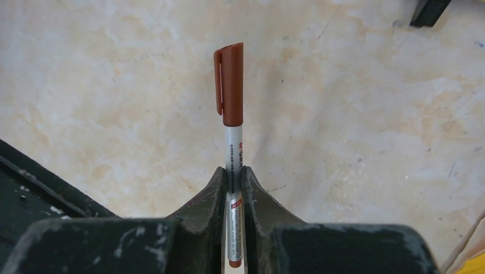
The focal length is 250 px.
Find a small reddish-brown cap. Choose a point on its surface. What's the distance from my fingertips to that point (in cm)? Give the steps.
Where the fingertips would meet: pixel (236, 172), depth ≈ 14.9 cm
Small reddish-brown cap: pixel (227, 55), depth ≈ 11.9 cm
Forward = object depth - fingertip depth = 11.9 - 14.9 = -3.0 cm
Right of the fingertips ≈ -0.3 cm
Down from the fingertips ≈ -6.0 cm
Distance = √(forward² + right² + down²) = √((-3.0)² + (-0.3)² + (-6.0)²) = 6.7 cm
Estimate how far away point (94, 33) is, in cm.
24.4
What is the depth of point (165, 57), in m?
0.23
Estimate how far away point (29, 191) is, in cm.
26.2
